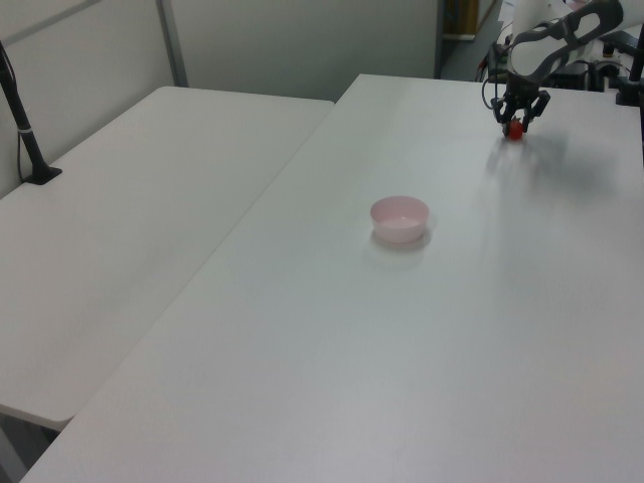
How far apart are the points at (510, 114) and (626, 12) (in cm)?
43.1
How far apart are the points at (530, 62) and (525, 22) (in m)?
0.129
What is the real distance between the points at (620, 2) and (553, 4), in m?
0.212
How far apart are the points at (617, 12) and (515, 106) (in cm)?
40.6
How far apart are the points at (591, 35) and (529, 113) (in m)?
0.378
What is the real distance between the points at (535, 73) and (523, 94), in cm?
18.8
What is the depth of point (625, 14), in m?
1.054
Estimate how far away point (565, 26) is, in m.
1.132
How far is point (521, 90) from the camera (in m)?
1.403
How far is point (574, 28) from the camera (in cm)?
111.9
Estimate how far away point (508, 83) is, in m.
1.421
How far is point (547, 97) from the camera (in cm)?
145.3
